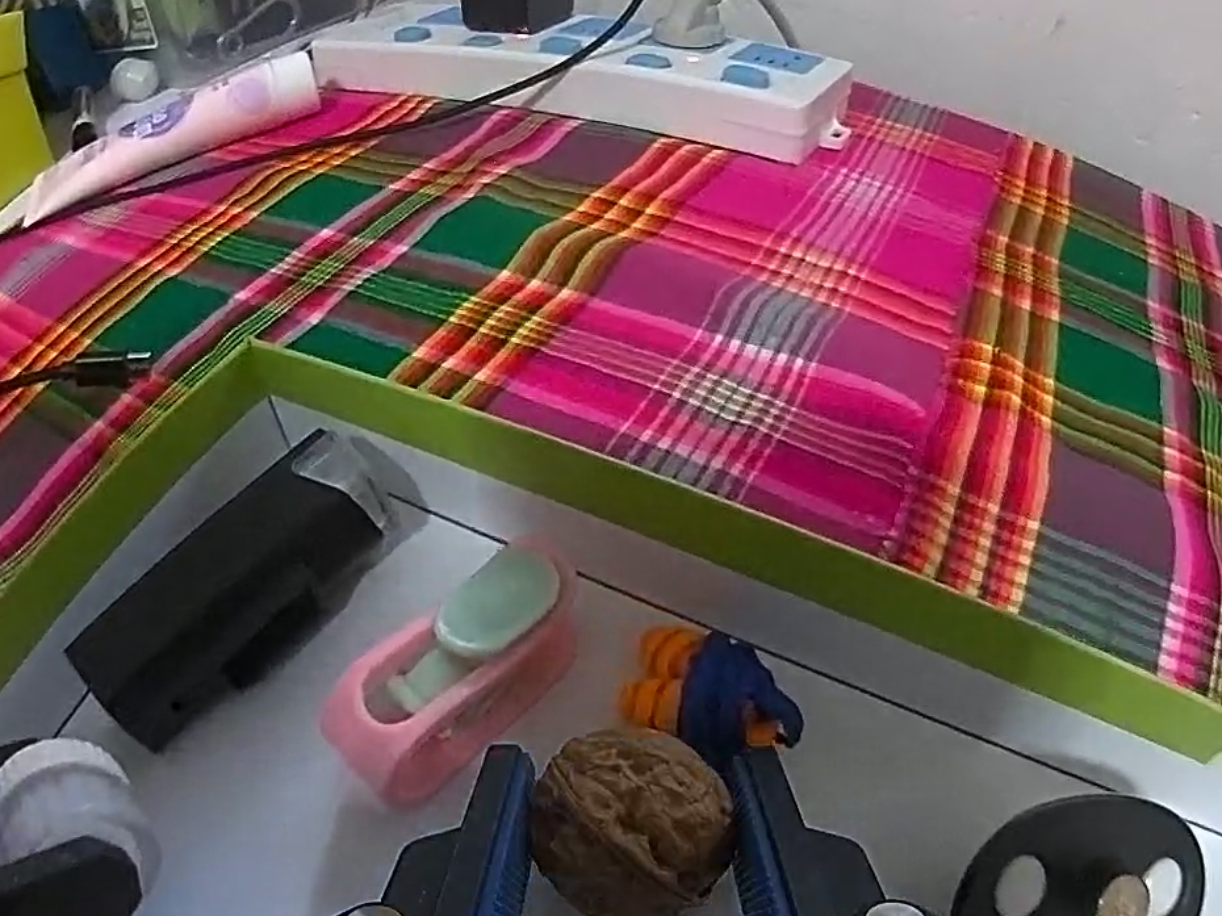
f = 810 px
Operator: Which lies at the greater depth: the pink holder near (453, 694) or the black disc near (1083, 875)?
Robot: The pink holder lies farther out.
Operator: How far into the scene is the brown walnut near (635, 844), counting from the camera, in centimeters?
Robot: Around 10.3 centimeters.
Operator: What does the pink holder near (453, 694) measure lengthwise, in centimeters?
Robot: It comes to about 4.8 centimeters.
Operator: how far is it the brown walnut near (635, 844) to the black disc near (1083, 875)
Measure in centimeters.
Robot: Close to 6.7 centimeters.
